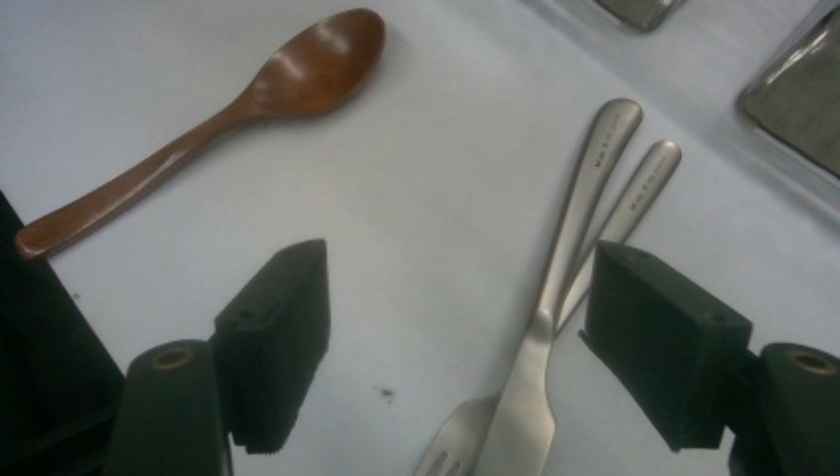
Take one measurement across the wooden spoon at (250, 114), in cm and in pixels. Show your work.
Physical size ≈ 17.8 cm
Edge pixels: (34, 259), (382, 27)
Size in pixels = √((382 − 34)² + (259 − 27)²) = 418 px
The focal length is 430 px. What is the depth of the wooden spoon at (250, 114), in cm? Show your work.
Distance = focal length × physical size ÷ size in pixels = 430 × 17.8 ÷ 418 = 18.3 cm
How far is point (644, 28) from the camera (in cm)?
19.9
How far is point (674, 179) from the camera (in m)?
0.182
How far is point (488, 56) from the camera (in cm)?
20.2
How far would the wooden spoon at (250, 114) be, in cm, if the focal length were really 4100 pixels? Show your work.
Distance = focal length × physical size ÷ size in pixels = 4100 × 17.8 ÷ 418 = 174.6 cm
